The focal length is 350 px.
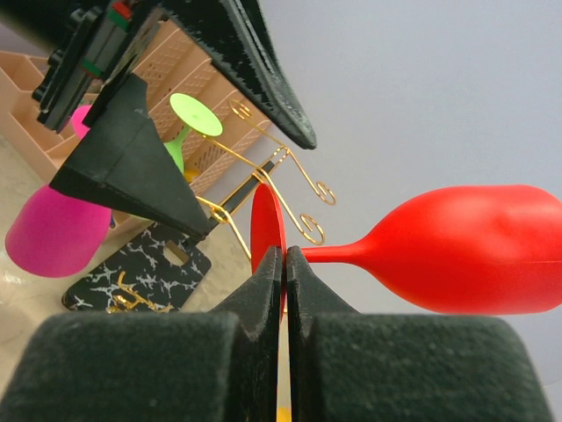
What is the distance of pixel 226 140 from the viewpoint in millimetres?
779

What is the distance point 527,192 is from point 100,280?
520 mm

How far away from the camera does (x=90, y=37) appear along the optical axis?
0.407 feet

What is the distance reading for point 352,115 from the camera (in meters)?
0.707

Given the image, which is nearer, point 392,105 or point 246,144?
point 392,105

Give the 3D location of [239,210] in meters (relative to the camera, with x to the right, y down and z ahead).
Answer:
(-0.115, -0.012, 0.836)

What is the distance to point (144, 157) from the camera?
18.7 cm

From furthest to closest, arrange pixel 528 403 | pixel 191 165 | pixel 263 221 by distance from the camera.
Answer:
pixel 191 165
pixel 263 221
pixel 528 403

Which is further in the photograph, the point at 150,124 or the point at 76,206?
the point at 76,206

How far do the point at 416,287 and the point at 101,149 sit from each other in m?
0.177

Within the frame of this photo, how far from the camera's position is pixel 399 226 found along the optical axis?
0.602 ft

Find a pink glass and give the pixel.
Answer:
(56, 233)

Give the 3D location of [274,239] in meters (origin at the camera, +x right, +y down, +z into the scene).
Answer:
(-0.006, 0.011, 0.159)

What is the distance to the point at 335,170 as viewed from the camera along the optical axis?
0.750 meters

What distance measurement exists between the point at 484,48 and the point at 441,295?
23.85 inches

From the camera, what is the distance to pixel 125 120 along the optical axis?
19.2cm

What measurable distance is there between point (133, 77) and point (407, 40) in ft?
1.897

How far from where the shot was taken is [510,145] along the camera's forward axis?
641 millimetres
